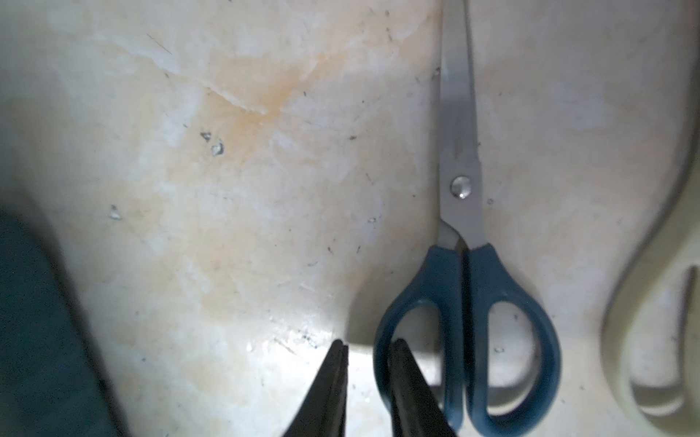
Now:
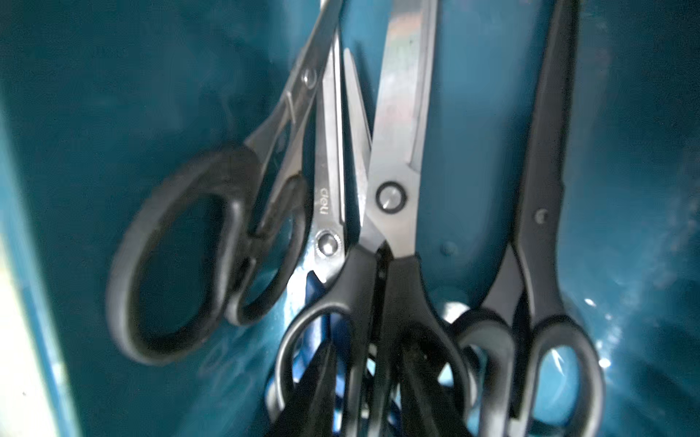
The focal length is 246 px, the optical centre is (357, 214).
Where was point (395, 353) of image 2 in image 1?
moved
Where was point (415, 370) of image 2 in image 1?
on the gripper
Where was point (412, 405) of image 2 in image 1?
on the gripper
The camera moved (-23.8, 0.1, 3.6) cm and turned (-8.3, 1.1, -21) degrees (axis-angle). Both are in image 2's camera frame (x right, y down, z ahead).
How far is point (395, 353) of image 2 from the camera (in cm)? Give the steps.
Match in image 1: it moved, so can't triangulate
Depth: about 8.2 cm
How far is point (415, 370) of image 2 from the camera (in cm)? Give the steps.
Match in image 1: it moves with the camera, so can't triangulate
Depth: about 7.4 cm
